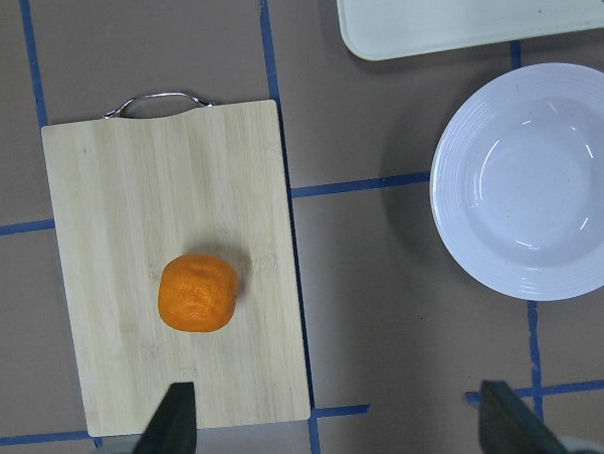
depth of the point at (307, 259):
49 cm.
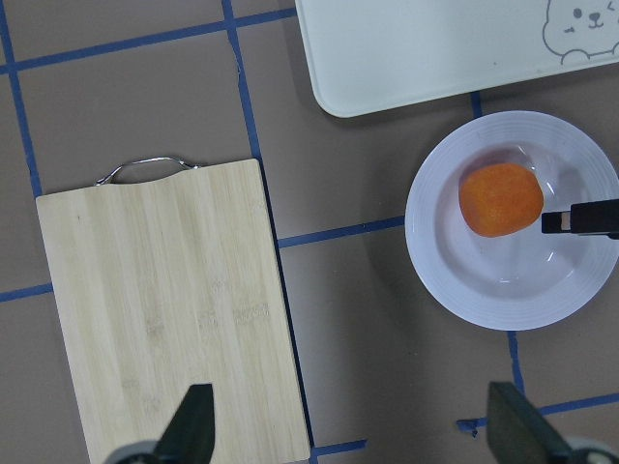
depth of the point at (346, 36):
47 cm.
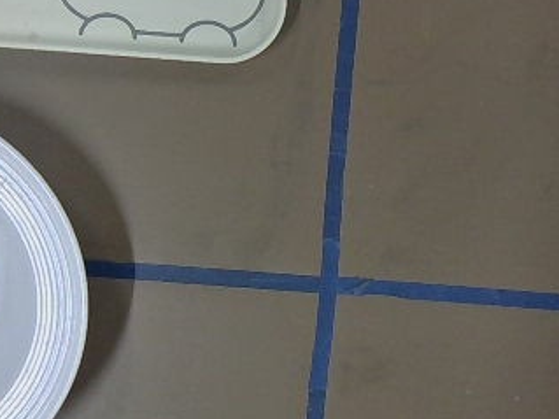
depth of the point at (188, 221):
48 cm.
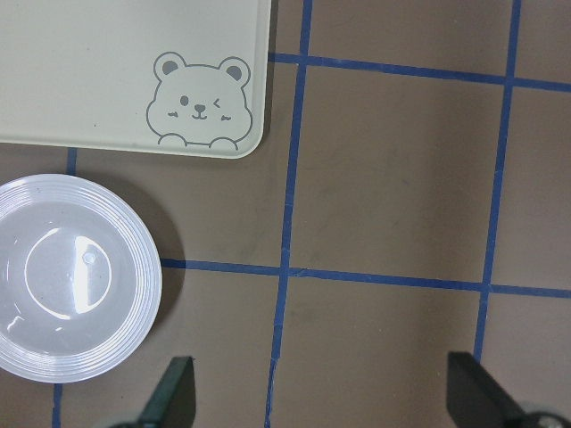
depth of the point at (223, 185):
47 cm.
